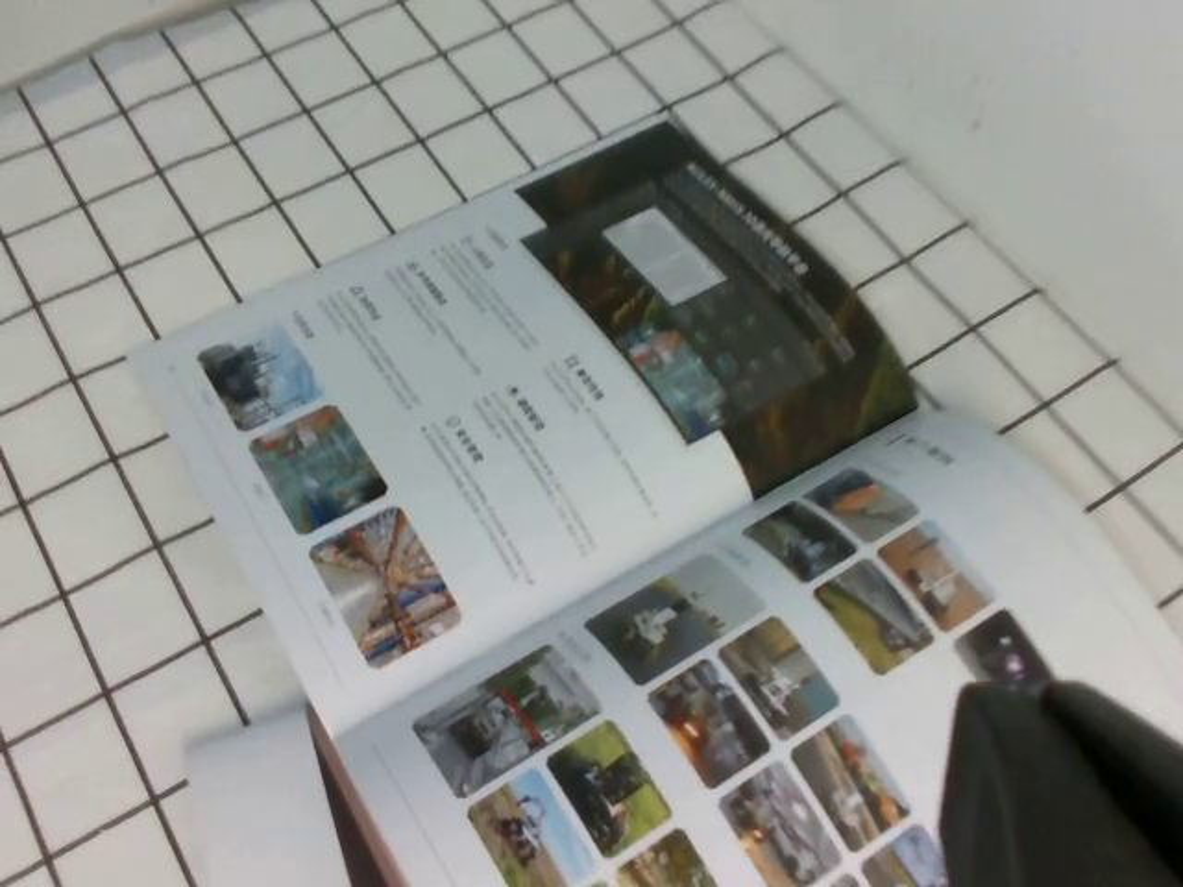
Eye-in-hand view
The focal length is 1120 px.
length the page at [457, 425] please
297 millimeters
